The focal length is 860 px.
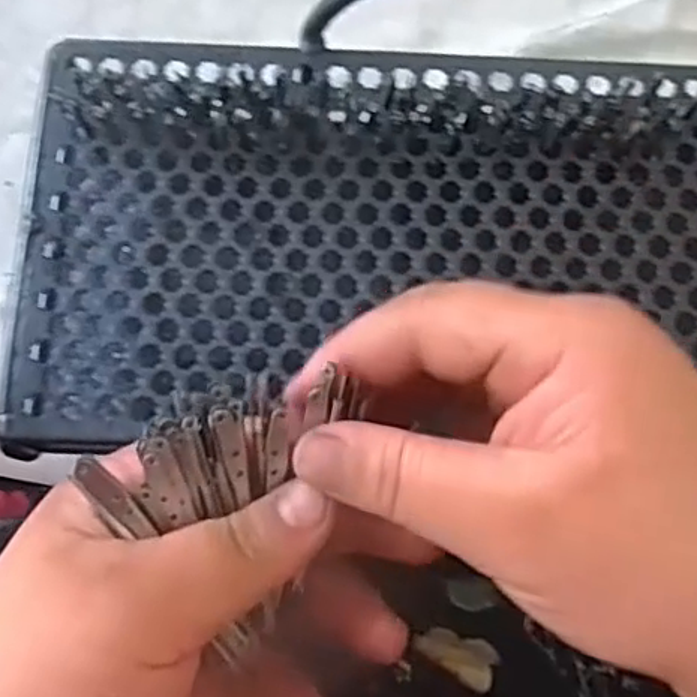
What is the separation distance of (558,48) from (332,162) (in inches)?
5.77

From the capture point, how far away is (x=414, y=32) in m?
0.382

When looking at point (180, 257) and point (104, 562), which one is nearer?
point (104, 562)

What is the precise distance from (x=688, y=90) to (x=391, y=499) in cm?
20.1

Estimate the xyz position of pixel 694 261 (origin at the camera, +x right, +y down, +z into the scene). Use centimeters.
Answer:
(11.8, -3.1, 30.1)

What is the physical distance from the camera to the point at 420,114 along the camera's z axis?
0.306 meters

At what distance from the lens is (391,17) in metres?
0.382

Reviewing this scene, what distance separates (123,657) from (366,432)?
0.246 ft

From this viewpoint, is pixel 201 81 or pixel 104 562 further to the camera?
pixel 201 81

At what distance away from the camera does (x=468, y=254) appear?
11.71 inches

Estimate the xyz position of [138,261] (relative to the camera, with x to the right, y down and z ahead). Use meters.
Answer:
(-0.072, -0.030, 0.290)

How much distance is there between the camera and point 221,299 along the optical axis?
290 mm

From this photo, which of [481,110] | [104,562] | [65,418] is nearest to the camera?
[104,562]

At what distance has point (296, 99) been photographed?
1.002ft

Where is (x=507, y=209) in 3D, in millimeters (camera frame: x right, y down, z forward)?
(55, -49, 301)

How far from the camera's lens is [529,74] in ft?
1.018

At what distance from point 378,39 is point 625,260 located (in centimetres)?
15.6

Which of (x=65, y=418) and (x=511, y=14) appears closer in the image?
(x=65, y=418)

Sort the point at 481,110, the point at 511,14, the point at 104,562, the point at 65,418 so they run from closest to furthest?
1. the point at 104,562
2. the point at 65,418
3. the point at 481,110
4. the point at 511,14

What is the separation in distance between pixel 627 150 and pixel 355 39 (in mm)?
137

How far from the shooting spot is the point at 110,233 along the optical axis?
292mm

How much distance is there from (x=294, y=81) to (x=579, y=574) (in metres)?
0.198

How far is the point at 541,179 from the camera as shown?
0.303 m
